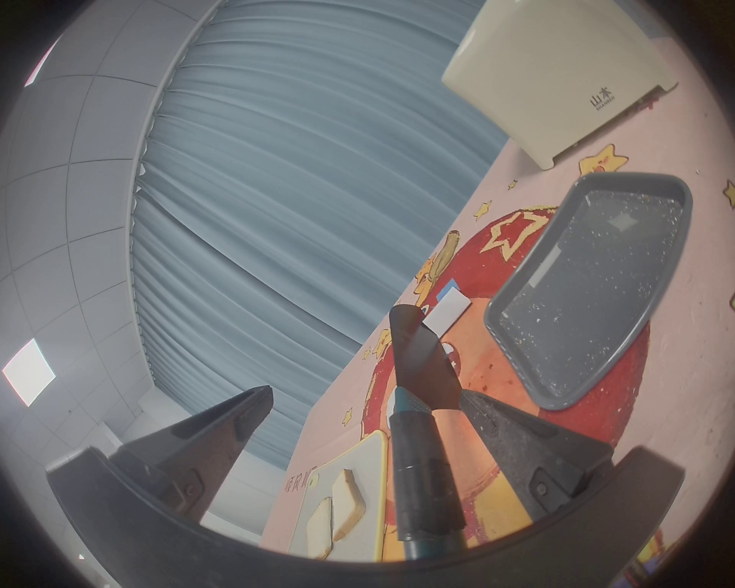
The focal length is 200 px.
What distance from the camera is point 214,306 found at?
3.914ft

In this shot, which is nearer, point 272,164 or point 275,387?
point 272,164

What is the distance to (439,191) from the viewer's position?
0.798m

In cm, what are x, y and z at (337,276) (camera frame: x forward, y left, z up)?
(100.9, 15.0, 8.8)

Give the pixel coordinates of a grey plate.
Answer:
(590,291)

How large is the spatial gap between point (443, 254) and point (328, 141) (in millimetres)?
796

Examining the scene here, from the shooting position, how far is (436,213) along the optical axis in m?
0.834

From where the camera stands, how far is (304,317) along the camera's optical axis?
110.7 centimetres

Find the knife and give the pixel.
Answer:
(420, 459)

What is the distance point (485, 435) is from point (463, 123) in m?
1.099

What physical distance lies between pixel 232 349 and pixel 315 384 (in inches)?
28.06

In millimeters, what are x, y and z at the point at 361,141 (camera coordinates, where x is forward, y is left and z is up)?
(747, 25, 671)

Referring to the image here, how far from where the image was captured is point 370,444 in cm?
20.9

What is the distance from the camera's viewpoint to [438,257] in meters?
0.381

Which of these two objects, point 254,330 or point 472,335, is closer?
point 472,335

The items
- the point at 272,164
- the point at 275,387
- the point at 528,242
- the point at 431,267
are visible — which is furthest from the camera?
the point at 275,387

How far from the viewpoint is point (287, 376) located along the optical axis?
1372mm

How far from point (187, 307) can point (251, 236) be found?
3.142ft

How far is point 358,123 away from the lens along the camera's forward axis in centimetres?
71.8
